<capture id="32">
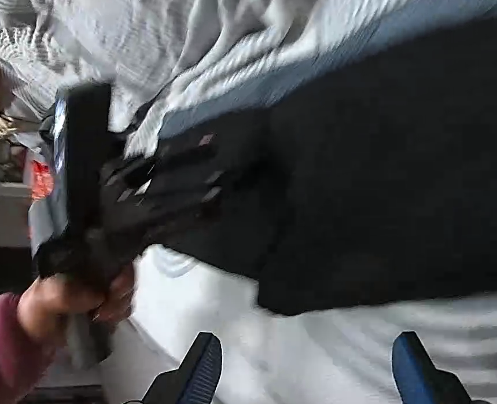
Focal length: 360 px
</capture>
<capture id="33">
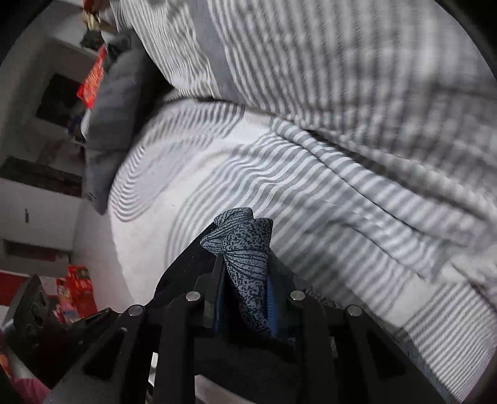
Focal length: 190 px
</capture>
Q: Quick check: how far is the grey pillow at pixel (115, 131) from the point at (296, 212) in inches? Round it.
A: 19
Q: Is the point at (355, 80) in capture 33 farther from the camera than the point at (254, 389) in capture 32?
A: No.
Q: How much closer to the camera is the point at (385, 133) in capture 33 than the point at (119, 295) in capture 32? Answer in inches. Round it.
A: 5
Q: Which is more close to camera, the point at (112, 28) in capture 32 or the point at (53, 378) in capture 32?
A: point at (112, 28) in capture 32
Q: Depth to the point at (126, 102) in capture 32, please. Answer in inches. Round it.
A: 27
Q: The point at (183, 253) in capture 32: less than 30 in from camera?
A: Yes.
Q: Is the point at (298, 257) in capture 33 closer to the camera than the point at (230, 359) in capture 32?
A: Yes.
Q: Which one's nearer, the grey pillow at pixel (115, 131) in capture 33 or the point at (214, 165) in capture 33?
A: point at (214, 165) in capture 33
